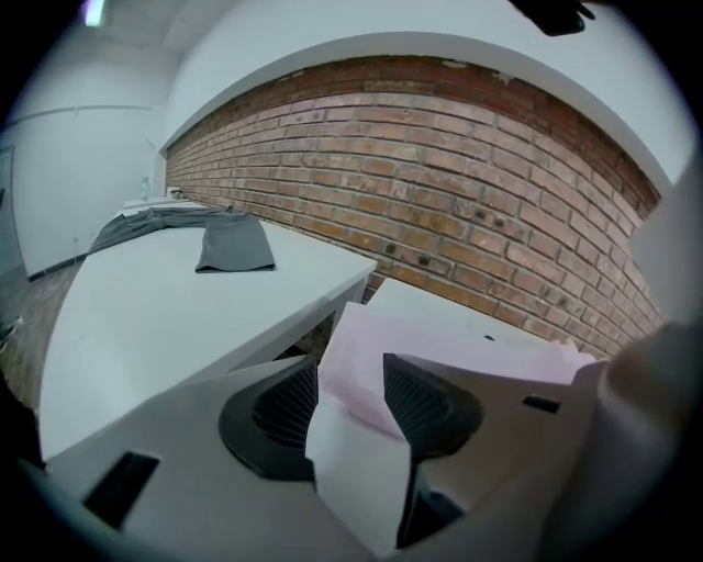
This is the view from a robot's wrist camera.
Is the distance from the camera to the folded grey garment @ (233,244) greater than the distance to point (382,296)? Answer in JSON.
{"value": true}
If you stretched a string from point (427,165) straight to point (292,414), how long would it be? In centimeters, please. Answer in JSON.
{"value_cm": 54.0}
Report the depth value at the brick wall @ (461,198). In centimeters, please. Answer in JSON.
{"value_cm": 36.7}
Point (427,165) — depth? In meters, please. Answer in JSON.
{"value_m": 0.375}
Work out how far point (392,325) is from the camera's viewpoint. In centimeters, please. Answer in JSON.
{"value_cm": 17.2}
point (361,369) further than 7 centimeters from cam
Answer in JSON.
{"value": true}
